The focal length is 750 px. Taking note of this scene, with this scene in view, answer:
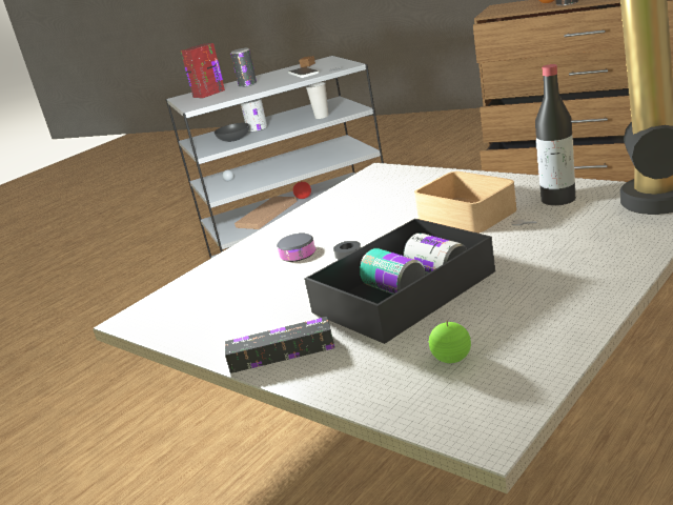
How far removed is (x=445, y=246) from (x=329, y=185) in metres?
1.586

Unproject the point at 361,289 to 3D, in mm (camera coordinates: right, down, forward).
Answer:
(48, 73, 1466)

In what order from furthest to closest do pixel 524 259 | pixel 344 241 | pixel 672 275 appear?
pixel 672 275 → pixel 344 241 → pixel 524 259

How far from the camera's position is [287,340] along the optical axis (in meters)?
1.274

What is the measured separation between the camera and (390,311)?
1270 millimetres

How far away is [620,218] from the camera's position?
1.548 metres

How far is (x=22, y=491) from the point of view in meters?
2.100

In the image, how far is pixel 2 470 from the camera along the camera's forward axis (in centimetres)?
220.7

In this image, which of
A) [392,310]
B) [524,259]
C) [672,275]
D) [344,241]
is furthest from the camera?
[672,275]

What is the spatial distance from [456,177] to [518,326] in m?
0.614

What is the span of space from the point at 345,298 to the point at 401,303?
9.9 centimetres

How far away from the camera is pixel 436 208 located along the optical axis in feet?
5.466

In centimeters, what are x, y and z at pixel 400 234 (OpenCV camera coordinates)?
(12.9, -3.7, 153.0)

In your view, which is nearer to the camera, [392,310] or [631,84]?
[392,310]

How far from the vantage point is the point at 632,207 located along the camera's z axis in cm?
155.7

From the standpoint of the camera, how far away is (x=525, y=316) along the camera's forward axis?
50.21 inches

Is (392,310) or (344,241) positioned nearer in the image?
(392,310)

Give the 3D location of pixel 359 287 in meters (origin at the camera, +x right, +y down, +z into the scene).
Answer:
(0.044, 0.069, 1.476)

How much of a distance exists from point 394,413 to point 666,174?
2.634 ft

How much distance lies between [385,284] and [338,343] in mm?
157

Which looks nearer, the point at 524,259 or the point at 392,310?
the point at 392,310

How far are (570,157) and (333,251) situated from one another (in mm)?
551

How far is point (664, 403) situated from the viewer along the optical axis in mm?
1943
